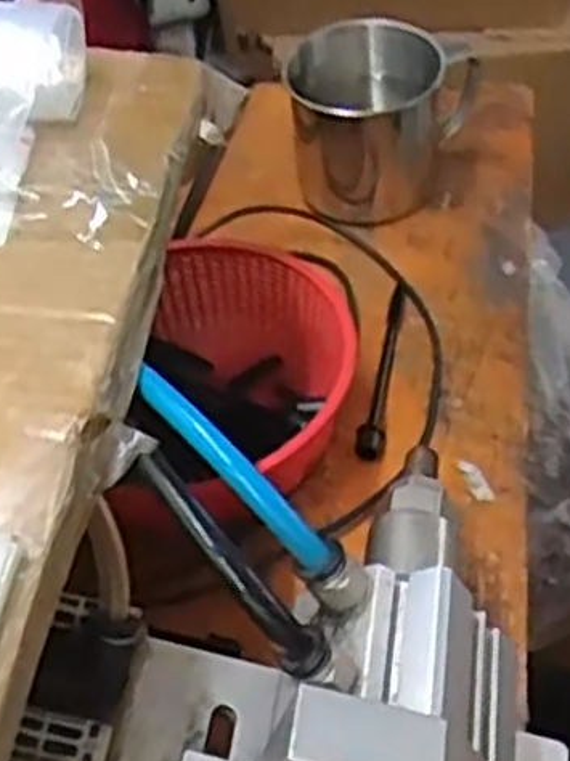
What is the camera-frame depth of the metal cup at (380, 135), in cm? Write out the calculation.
Opposite edges: (378, 17), (378, 226)
Physical span across the view: about 9.9 cm
Apparent span = 226 - 17 = 209 px
Focal length: about 1090 px
Distance from the camera = focal length * physical span / apparent span = 1090 * 9.9 / 209 = 51.6 cm
